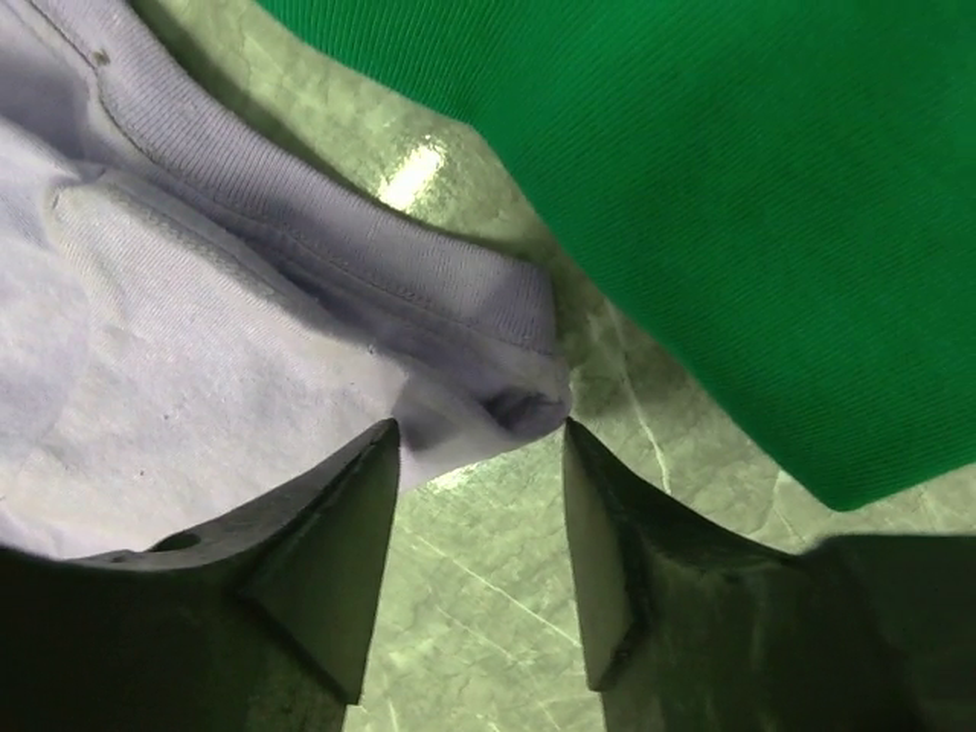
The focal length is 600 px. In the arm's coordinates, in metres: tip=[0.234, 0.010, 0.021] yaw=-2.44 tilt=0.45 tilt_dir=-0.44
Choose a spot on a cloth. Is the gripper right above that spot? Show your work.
Cloth: pixel (218, 313)
Where the gripper would land: (480, 433)
Error right in the picture ≈ -0.066 m
Error up in the picture ≈ 0.028 m
Picture right, in the arm's axes = (cos(yaw), sin(yaw)) = (cos(-2.44), sin(-2.44)) = (-0.764, -0.645)
Picture up, in the arm's axes = (-sin(yaw), cos(yaw)) = (0.645, -0.764)
Move = error right × picture right + error up × picture up = -0.066 × (-0.764, -0.645) + 0.028 × (0.645, -0.764) = (0.068, 0.021) m
Goal = tip + move = (0.234, 0.010) + (0.068, 0.021) = (0.302, 0.031) m
Distance to move = √(0.068² + 0.021²) = 0.071 m
Lined up (within 0.02 m)? 0.071 ≥ 0.02, so no
